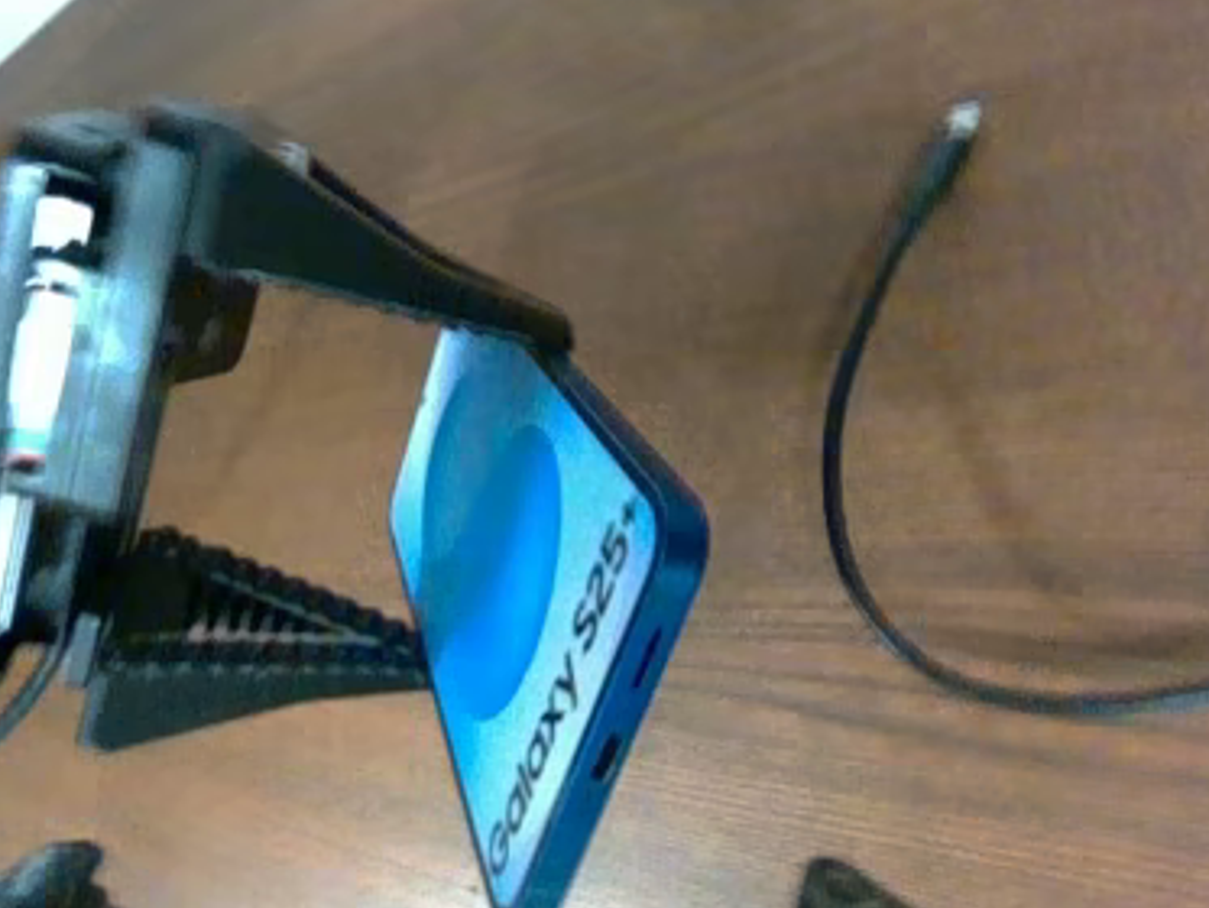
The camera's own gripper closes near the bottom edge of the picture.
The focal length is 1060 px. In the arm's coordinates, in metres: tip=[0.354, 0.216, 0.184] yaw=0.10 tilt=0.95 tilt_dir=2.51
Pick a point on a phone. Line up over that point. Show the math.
Phone: pixel (542, 513)
Going straight down, the gripper lands at: (1095, 768)
Offset right in the picture ≈ -0.040 m
Offset up in the picture ≈ 0.045 m
Picture right, in the arm's axes = (cos(yaw), sin(yaw)) = (cos(0.10), sin(0.10)) = (0.995, 0.100)
Picture up, in the arm's axes = (-sin(yaw), cos(yaw)) = (-0.100, 0.995)
Move = offset right × picture right + offset up × picture up = -0.040 × (0.995, 0.100) + 0.045 × (-0.100, 0.995) = (-0.044, 0.041) m
New position = tip + move = (0.354, 0.216) + (-0.044, 0.041) = (0.310, 0.257) m
Length of the move = √((-0.044)² + 0.041²) = 0.060 m
Lined up before moving (within 0.02 m)? 0.060 ≥ 0.02, so no
